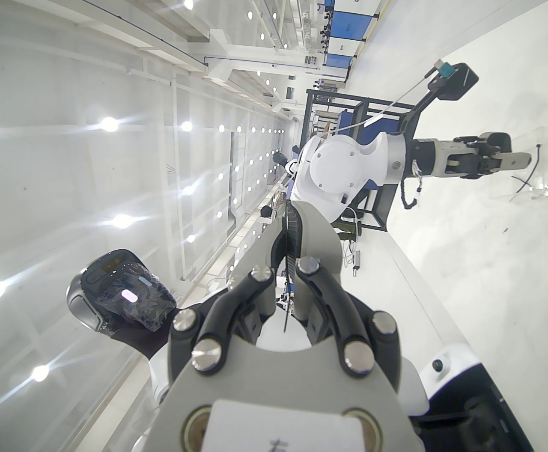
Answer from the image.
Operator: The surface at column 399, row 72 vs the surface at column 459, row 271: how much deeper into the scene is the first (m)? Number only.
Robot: 2.24
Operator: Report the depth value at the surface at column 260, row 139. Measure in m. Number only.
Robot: 7.38
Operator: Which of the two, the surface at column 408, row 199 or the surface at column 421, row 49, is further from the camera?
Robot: surface at column 421, row 49
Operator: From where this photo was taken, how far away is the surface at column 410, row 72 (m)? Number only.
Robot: 2.31
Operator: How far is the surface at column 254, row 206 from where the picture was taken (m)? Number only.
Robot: 7.82
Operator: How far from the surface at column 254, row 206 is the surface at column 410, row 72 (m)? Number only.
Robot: 6.18
